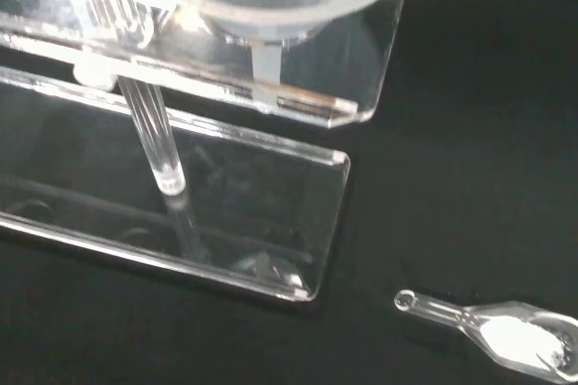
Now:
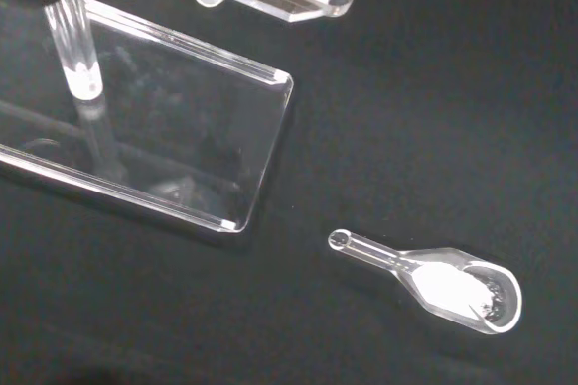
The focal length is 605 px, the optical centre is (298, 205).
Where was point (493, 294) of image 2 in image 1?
[563, 344]
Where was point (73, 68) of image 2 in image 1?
[160, 169]
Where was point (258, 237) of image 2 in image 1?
[329, 303]
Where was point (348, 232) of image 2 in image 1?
[412, 293]
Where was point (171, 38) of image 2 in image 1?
[240, 134]
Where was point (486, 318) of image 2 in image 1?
[558, 368]
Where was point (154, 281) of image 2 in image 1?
[238, 349]
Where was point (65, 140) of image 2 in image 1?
[156, 229]
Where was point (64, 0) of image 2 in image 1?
[150, 117]
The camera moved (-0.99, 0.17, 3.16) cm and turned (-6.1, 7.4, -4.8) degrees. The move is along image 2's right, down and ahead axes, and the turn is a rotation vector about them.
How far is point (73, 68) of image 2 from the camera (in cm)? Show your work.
Match in image 1: (160, 169)
Lens distortion: small
With the camera's turn undone = (160, 169) rotated by (6.1, -7.4, 4.8) degrees = (79, 85)
Disparity in y = 85 - 68 = 17 px
Pixels from centre = 85 - 205 = -120 px
Depth = (focal length * move down - pixels from centre * move ahead) / disparity = (605 * 0.17 - (-120) * 3.16) / 17 = (102.85 - (-379.2)) / 17 = 482.05 / 17 = 28.4 cm
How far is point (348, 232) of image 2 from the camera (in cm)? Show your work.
Match in image 1: (412, 293)
Lens distortion: small
With the camera's turn undone = (412, 293) rotated by (6.1, -7.4, 4.8) degrees = (327, 233)
Disparity in x = 327 - 348 = -21 px
Pixels from centre = 327 - 298 = 29 px
Depth = (focal length * move right - pixels from centre * move ahead) / disparity = (605 * (-0.99) - 29 * 3.16) / (-21) = (-598.95 - 91.64) / (-21) = -690.59 / (-21) = 32.9 cm
